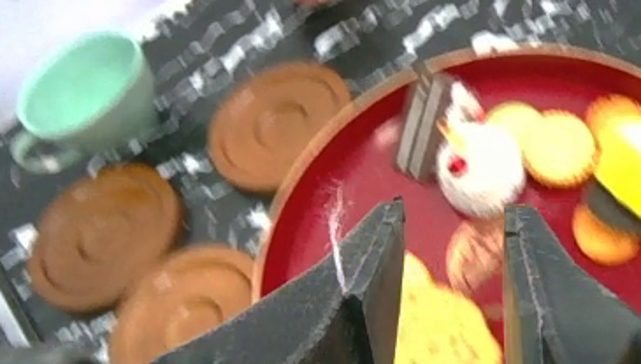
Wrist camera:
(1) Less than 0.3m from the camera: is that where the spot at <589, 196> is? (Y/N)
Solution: N
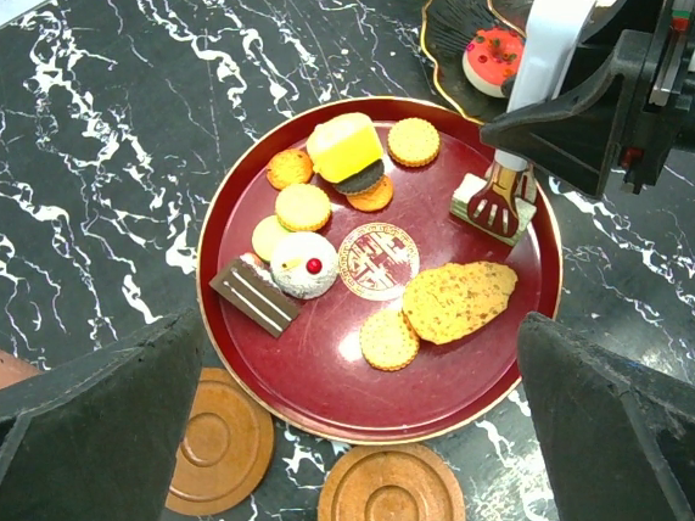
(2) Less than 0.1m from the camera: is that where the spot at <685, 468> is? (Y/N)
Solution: Y
